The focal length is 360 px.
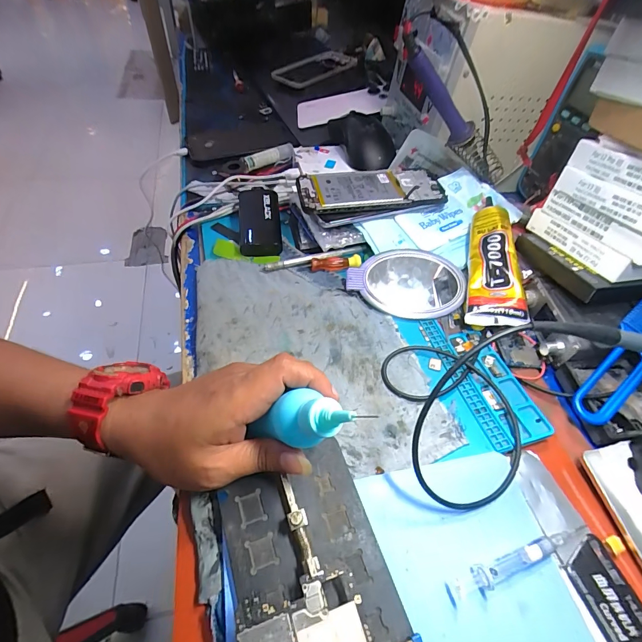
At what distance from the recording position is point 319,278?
0.392m

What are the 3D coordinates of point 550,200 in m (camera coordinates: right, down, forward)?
(0.235, -0.124, 0.373)

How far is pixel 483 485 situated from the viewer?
0.854 feet

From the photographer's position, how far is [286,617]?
0.194 m

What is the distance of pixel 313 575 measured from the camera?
0.206 m

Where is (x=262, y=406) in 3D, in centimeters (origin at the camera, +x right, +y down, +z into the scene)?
(-3.6, 5.3, 22.3)

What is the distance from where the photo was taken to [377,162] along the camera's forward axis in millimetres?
474

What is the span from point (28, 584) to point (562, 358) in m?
0.610

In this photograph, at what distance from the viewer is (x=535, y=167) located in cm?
50.6

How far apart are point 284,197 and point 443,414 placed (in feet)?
1.105

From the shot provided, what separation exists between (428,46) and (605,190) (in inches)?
10.71

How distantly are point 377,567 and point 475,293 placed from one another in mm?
254

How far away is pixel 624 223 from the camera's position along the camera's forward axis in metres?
0.309

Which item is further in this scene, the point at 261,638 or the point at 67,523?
the point at 67,523

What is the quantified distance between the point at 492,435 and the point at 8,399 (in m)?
0.369

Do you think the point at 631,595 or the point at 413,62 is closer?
the point at 631,595

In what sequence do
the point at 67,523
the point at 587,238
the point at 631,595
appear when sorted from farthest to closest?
1. the point at 67,523
2. the point at 587,238
3. the point at 631,595

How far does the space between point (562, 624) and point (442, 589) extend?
0.235ft

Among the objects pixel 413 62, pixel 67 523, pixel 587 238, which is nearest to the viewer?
pixel 587 238

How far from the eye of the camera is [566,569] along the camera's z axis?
0.238 metres

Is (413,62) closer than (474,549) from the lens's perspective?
No

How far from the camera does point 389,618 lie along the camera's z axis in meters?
0.209

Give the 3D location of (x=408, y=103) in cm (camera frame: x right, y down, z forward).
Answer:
(12.1, -30.0, 50.2)
